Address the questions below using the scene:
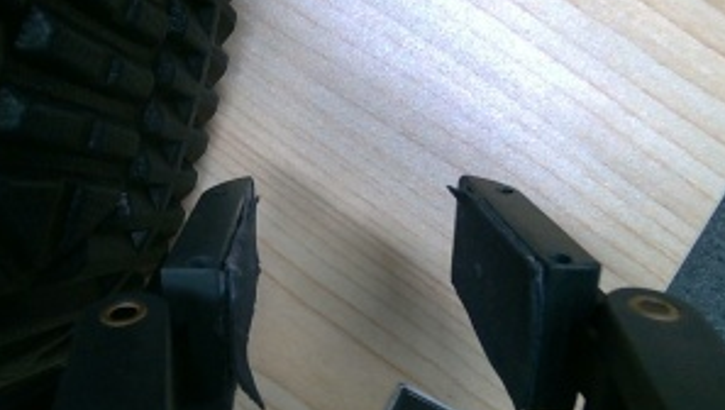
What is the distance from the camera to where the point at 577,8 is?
0.137 meters

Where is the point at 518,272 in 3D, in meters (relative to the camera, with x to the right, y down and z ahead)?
(0.021, 0.009, 0.076)

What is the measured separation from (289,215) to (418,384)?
0.050m

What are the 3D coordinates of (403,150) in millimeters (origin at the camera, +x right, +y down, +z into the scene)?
(10, -13, 130)

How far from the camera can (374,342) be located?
0.418 ft

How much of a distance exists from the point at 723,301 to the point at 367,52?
2.914 feet

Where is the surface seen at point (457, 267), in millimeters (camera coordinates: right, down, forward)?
(17, 11, 102)

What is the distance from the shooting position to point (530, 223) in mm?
82

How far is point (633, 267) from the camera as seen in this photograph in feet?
0.447

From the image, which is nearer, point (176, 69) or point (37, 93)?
point (37, 93)

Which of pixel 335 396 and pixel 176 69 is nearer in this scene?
pixel 176 69

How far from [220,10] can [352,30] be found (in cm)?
3.7

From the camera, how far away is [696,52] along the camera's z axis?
0.462 ft

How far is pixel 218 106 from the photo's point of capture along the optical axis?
0.124 meters

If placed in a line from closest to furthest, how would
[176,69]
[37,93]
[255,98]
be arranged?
[37,93], [176,69], [255,98]

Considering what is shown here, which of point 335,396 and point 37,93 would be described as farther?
point 335,396

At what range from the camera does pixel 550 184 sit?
13.4 centimetres

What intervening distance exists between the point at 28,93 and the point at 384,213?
82mm

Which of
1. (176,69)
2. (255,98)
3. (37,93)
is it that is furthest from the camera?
(255,98)

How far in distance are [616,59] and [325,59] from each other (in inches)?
2.89

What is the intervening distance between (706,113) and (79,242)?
14.8 cm

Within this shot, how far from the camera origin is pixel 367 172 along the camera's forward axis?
0.422 ft

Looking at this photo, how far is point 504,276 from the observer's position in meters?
0.081
